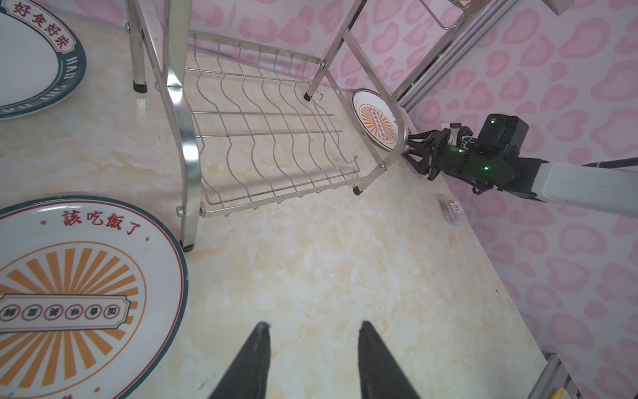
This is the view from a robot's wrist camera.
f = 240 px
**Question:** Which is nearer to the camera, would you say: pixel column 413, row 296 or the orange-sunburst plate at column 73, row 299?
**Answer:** The nearer to the camera, of pixel column 413, row 296 and the orange-sunburst plate at column 73, row 299, is the orange-sunburst plate at column 73, row 299.

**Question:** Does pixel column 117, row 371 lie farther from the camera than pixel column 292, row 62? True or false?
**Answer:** false

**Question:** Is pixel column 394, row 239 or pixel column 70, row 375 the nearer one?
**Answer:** Comparing pixel column 394, row 239 with pixel column 70, row 375, the nearer to the camera is pixel column 70, row 375.

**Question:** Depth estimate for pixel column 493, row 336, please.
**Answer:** The camera's distance to pixel column 493, row 336 comes out to 48.1cm.

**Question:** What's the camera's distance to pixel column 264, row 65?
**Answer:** Pixel column 264, row 65 has a depth from the camera of 51.1cm.

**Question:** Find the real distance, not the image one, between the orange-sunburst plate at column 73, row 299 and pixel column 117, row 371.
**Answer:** Pixel column 117, row 371 lies at a distance from the orange-sunburst plate at column 73, row 299 of about 6.9cm.

